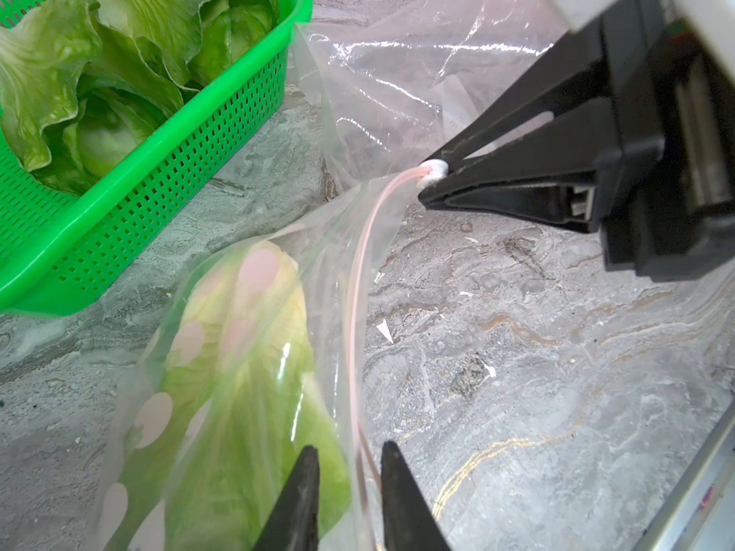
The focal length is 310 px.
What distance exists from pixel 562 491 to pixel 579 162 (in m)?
0.237

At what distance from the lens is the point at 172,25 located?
0.767 ft

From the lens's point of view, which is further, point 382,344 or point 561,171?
point 382,344

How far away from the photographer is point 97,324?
232mm

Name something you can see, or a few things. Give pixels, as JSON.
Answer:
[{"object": "bag", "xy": [329, 247]}]

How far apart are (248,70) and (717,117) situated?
0.249 meters

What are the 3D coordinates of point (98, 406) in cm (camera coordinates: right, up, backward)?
(-19.6, -8.9, -21.2)

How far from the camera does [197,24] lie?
22.7 centimetres

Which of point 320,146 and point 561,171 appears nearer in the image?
point 561,171

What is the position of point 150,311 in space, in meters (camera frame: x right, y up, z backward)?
(-0.176, -0.028, -0.241)

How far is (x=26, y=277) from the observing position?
0.152 meters

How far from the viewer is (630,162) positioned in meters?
0.101

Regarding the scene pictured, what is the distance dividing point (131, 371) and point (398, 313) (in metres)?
0.213

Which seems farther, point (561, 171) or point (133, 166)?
point (133, 166)

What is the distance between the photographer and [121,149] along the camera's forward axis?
22.4 cm

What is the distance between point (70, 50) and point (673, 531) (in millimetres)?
518

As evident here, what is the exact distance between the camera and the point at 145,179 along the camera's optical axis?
0.207 meters

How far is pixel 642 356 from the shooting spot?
28.3 cm
